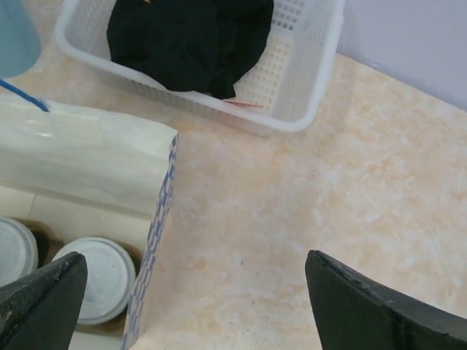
Depth-wise, along the approach, the paper bag at (40, 137) lies in front of the fingers by 159 mm.
The sideways correction needed to align the end effector with the paper bag at (40, 137) is 132 mm to the left.
